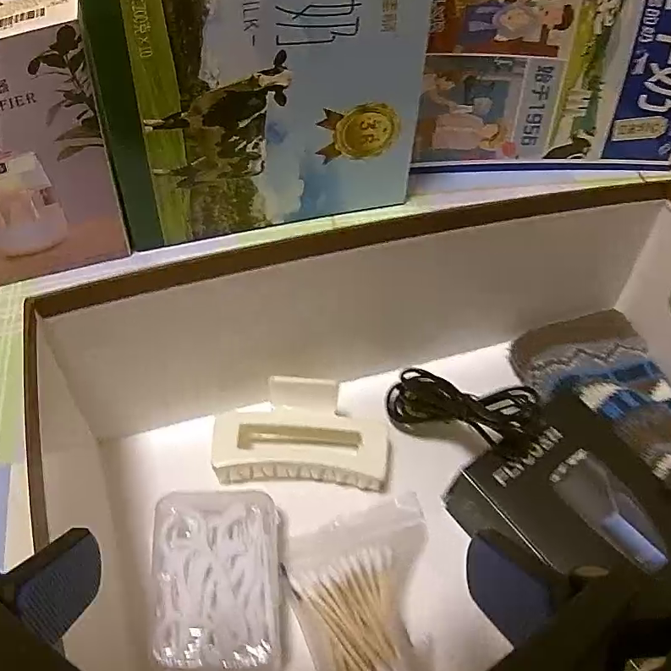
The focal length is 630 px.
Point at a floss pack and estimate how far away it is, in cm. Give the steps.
Pixel: (217, 580)
Opposite edges: (150, 583), (278, 581)
Span in the image = sqrt((278 - 150)^2 + (583 - 581)^2) = 128 px
True span ≈ 5.6 cm
Distance = focal length * true span / span in the image = 630 * 5.6 / 128 = 27.6 cm
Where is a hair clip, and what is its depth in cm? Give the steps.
Pixel: (301, 444)
Opposite edges: (213, 428), (389, 437)
Span in the image = sqrt((389 - 213)^2 + (437 - 428)^2) = 176 px
True span ≈ 8.7 cm
Distance = focal length * true span / span in the image = 630 * 8.7 / 176 = 31.1 cm
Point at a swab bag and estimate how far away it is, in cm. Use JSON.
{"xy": [360, 592], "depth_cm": 26.7}
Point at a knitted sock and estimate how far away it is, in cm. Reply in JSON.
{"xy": [614, 398], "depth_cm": 30.0}
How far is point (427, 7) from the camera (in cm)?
31.9
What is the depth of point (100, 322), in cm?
26.5
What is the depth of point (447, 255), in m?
0.29
